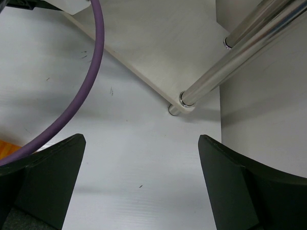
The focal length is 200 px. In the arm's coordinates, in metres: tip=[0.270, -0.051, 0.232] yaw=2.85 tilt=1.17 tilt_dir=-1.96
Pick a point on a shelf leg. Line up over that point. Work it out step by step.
Shelf leg: pixel (208, 86)
Where the gripper would land: (119, 158)
Error right in the image ≈ 0.104 m
Error up in the image ≈ 0.087 m
Image right, in the arm's axes = (cos(yaw), sin(yaw)) = (cos(2.85), sin(2.85)) = (-0.958, 0.287)
Image up, in the arm's axes = (-sin(yaw), cos(yaw)) = (-0.287, -0.958)
Move = error right × image right + error up × image up = 0.104 × (-0.958, 0.287) + 0.087 × (-0.287, -0.958) = (-0.125, -0.053) m
Target = tip + move = (0.270, -0.051) + (-0.125, -0.053) = (0.145, -0.104) m
Distance to move = √((-0.125)² + (-0.053)²) = 0.136 m
Already lined up (within 0.02 m)? 0.136 ≥ 0.02, so no
